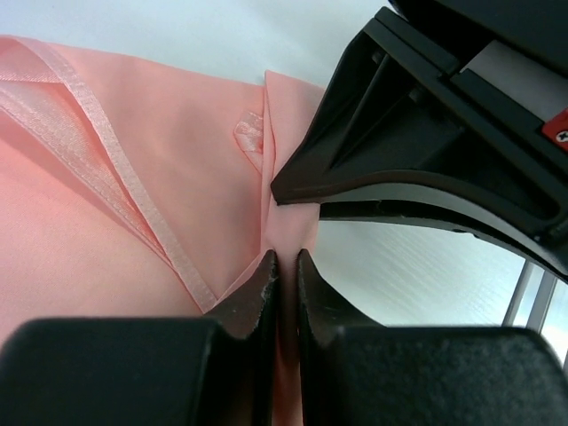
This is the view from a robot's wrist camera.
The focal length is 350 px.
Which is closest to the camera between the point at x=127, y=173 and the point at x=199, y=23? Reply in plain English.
The point at x=127, y=173, by the look of it.

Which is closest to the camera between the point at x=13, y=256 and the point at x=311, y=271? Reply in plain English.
The point at x=311, y=271, by the look of it.

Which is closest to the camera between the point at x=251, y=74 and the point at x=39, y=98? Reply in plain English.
The point at x=39, y=98, by the look of it.

